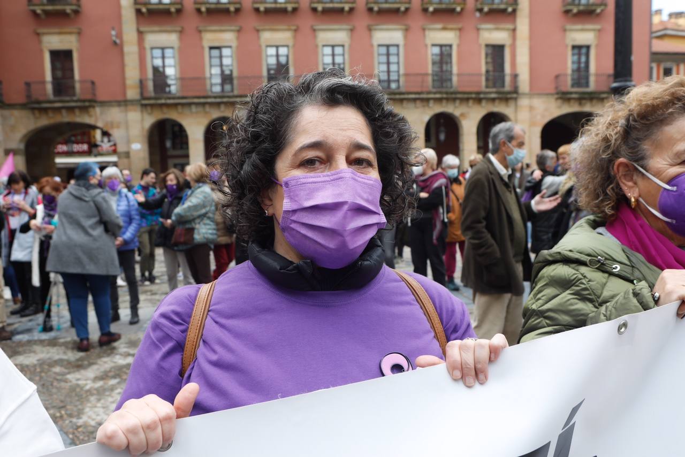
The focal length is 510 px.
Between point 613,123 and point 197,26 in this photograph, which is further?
point 197,26

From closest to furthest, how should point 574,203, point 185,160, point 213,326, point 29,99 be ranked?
point 213,326 < point 574,203 < point 29,99 < point 185,160

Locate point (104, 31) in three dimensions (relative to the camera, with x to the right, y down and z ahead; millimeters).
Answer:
(-11196, -9281, 24125)

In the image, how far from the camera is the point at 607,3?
25859mm

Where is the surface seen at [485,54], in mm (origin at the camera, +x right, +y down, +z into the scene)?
(7174, -8729, 25688)

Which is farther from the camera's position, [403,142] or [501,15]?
[501,15]

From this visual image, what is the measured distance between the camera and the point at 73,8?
2377 cm

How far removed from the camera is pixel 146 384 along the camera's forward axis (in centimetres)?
128

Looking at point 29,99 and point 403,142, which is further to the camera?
point 29,99

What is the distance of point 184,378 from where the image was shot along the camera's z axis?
1.28 metres

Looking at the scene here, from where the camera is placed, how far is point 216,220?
622 cm

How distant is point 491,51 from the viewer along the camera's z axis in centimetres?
2572

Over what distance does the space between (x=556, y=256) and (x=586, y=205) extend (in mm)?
340

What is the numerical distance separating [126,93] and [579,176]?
83.9 feet

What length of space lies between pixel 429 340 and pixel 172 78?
25.7m

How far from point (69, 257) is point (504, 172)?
403 centimetres

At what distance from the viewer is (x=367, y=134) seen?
1501mm

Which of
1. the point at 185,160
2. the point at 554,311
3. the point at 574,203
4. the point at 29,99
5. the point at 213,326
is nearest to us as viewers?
the point at 213,326

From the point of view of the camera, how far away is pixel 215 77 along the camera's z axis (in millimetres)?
24922

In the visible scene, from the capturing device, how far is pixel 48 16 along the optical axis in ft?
79.3

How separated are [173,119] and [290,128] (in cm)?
2600

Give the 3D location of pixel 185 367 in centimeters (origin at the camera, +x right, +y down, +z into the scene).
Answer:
(-39, 35, 129)

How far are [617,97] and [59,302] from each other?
6.32 metres
